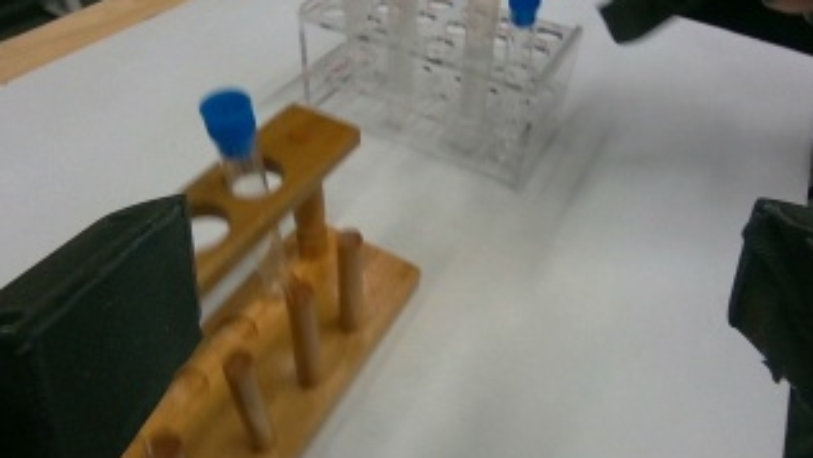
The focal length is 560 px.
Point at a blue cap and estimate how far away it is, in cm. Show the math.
Location: (226, 106)
Edges: (220, 90), (242, 155)
Span in the image = √((242 − 220)² + (155 − 90)²) = 69 px
Physical span ≈ 2.2 cm
Depth = focal length × physical span / span in the image = 560 × 2.2 / 69 = 17.9 cm
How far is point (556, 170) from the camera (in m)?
0.349
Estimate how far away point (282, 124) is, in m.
0.227
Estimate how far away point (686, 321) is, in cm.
27.0
